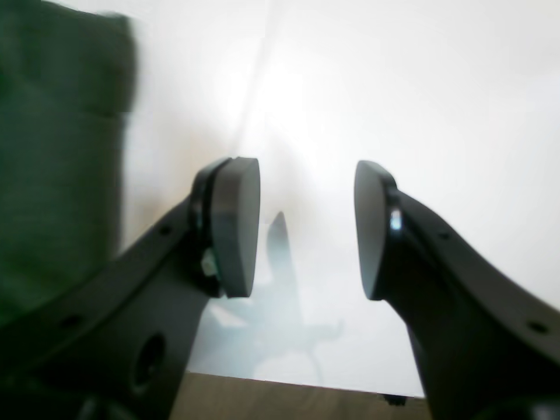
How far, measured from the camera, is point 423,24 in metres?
0.24

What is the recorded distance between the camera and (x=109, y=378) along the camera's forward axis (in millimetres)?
59

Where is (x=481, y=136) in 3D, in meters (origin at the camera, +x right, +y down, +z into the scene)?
(0.172, -0.062, 0.260)

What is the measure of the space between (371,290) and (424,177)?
0.624 feet

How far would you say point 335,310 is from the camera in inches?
9.94

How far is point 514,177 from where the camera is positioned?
0.892 ft

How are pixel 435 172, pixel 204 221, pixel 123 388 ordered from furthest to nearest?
pixel 435 172, pixel 204 221, pixel 123 388

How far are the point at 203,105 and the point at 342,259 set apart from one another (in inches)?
5.90

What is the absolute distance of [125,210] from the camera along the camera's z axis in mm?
214

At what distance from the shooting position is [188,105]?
0.21 meters

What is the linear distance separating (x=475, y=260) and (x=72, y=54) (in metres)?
0.23

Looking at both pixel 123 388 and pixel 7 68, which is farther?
pixel 7 68

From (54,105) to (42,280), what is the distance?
10.7cm

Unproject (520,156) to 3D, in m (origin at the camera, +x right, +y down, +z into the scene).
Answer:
(0.215, -0.048, 0.270)

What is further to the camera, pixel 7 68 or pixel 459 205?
pixel 459 205

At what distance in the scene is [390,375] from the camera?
27.1 cm

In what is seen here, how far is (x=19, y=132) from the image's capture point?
19.7 centimetres

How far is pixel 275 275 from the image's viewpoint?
239 mm

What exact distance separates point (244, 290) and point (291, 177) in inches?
5.67

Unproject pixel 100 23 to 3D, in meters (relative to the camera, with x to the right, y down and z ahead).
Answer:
(-0.107, -0.112, 0.197)

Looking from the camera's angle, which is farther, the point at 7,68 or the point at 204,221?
the point at 7,68

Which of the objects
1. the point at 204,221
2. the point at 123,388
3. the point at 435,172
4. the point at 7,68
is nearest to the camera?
the point at 123,388

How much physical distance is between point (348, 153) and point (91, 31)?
0.18m
